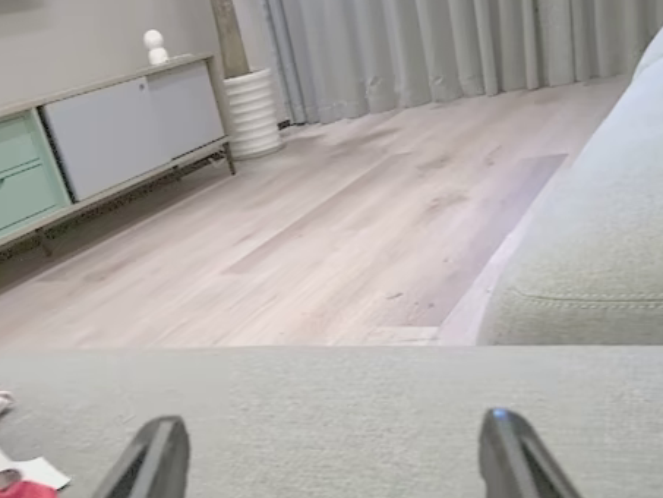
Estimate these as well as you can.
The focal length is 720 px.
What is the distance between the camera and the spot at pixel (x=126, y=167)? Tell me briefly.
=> The spot at pixel (x=126, y=167) sits 2.67m from the camera.
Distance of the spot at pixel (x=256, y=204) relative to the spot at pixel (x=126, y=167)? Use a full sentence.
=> The vector from the spot at pixel (x=126, y=167) to the spot at pixel (x=256, y=204) has a length of 0.49m.
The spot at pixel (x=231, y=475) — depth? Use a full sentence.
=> The spot at pixel (x=231, y=475) appears at a camera distance of 0.31m.
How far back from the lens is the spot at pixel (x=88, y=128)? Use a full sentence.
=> The camera is separated from the spot at pixel (x=88, y=128) by 2.51m.
